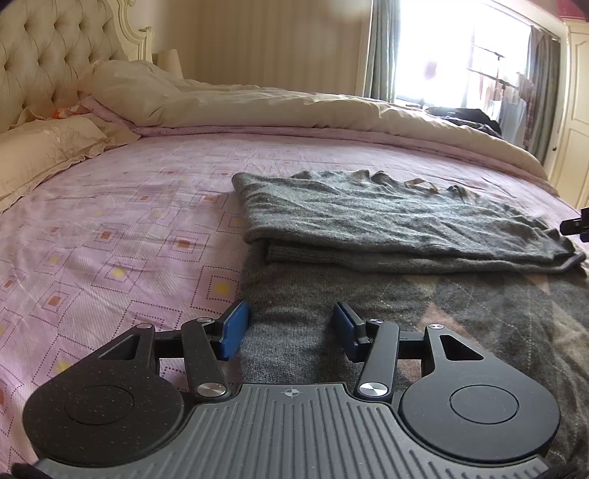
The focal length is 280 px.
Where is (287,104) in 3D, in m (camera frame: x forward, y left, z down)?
(0.615, 0.010, -0.349)

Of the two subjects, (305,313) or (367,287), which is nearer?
(305,313)

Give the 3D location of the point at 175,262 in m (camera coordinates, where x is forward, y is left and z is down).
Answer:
(0.180, 0.081, 0.012)

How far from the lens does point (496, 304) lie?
152 mm

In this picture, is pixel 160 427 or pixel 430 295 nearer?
pixel 160 427

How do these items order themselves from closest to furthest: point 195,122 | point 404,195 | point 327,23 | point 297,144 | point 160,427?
point 160,427, point 404,195, point 297,144, point 195,122, point 327,23

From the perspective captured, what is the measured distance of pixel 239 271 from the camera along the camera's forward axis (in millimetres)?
177

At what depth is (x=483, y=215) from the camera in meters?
0.266

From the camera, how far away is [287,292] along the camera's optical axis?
15.6cm

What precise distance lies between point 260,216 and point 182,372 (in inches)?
4.83

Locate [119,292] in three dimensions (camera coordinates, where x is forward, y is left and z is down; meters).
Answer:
(0.149, 0.110, 0.030)

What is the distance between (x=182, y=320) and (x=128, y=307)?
38 millimetres

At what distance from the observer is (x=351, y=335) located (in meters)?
0.103

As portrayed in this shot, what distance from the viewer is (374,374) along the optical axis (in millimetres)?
68

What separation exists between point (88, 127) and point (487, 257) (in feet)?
2.586

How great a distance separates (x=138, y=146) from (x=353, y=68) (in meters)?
1.800

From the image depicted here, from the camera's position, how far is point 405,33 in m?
1.767

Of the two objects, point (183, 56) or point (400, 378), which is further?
point (183, 56)

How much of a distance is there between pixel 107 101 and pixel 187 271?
0.723 meters

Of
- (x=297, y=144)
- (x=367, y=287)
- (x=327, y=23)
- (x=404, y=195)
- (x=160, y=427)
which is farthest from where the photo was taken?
(x=327, y=23)

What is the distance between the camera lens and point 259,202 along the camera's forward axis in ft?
0.722

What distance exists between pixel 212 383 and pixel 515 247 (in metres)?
0.294

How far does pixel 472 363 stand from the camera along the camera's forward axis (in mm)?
63
